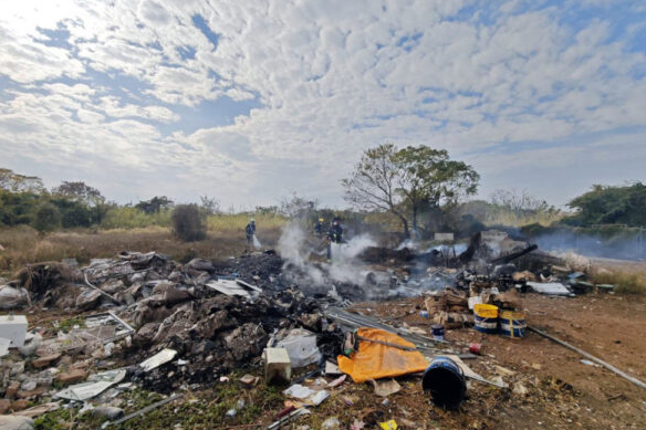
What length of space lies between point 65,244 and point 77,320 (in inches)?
313

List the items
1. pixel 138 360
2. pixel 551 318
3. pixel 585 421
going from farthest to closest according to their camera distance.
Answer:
pixel 551 318
pixel 138 360
pixel 585 421

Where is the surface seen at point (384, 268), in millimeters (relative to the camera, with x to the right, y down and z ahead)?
(2708, 2356, 12569)

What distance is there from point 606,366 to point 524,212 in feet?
70.2

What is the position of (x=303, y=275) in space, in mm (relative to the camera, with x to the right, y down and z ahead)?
(-697, 2194, 10211)

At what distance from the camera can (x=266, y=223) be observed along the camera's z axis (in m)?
23.6

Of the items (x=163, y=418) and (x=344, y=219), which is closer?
(x=163, y=418)

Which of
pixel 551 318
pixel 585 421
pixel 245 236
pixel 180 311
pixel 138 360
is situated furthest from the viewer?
pixel 245 236

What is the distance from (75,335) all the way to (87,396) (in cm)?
243

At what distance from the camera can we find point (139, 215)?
21.7 m

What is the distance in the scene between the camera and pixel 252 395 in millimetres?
3341

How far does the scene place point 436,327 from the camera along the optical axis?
199 inches

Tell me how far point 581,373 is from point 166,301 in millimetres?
6890

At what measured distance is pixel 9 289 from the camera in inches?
262

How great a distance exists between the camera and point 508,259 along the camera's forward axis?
33.9ft

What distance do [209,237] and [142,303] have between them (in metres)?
12.8

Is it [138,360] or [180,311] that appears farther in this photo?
[180,311]

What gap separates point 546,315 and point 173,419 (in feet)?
24.4

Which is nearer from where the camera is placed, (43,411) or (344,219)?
(43,411)

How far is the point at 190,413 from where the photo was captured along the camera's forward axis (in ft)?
10.0

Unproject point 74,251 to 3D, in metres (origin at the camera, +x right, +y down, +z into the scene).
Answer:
(-9.46, 1.40, 10.79)

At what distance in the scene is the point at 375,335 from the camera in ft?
15.2

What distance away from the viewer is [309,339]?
13.8 ft
